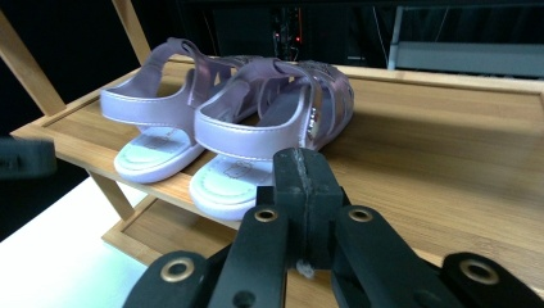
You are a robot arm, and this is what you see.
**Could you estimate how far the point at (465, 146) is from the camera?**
0.189 m

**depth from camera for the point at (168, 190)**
0.183 m

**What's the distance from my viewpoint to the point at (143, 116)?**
0.166 m

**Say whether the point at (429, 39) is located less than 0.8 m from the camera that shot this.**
no

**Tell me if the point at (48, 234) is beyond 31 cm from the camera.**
yes

